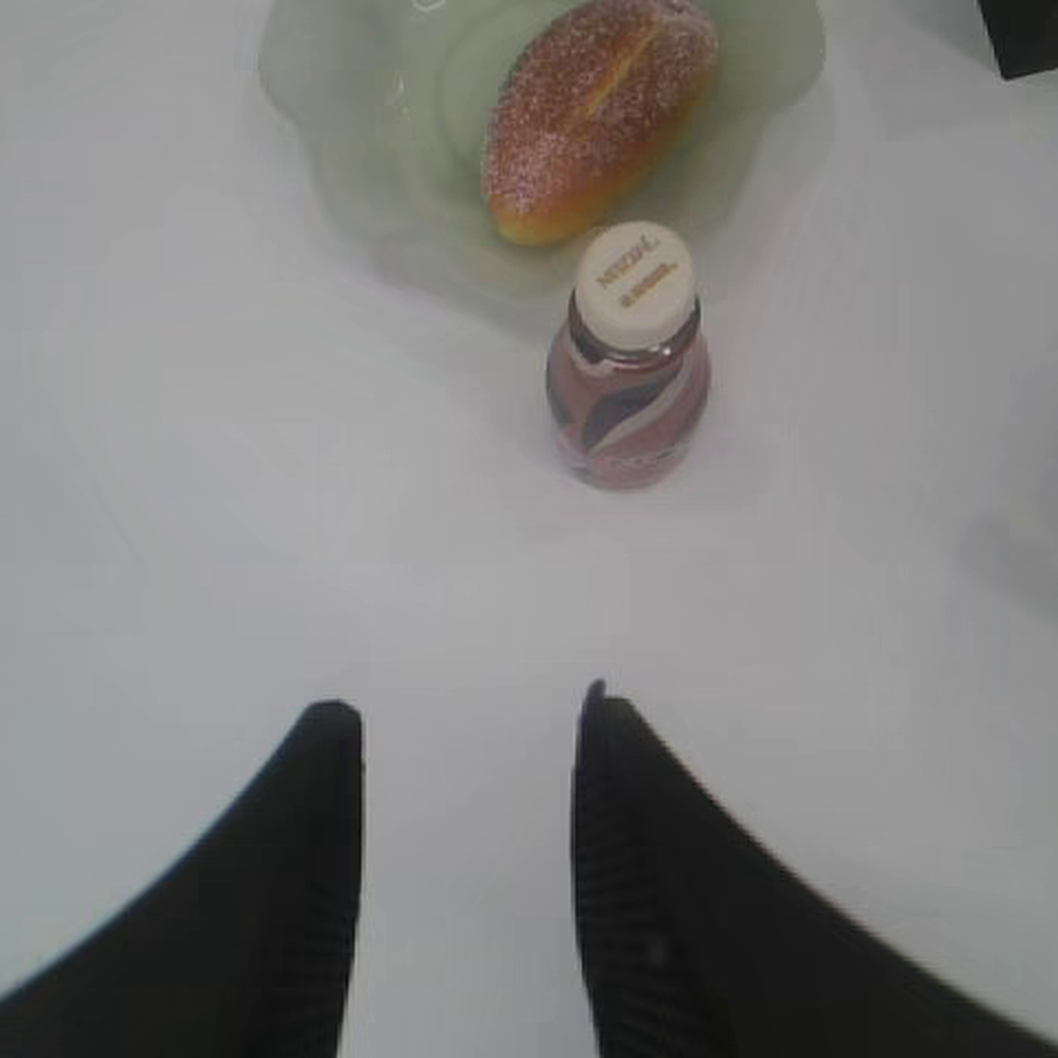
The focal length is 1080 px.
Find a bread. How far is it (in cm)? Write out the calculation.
Pixel: (605, 89)
Endpoints: (516, 64), (660, 160)
Span in pixels = √((660 - 516)² + (160 - 64)²) = 173 px
Actual span ≈ 6.7 cm
Distance = focal length × actual span / span in pixels = 1080 × 6.7 / 173 = 41.8 cm
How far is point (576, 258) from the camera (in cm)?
43.4
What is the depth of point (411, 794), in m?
0.432
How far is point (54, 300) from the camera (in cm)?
49.3
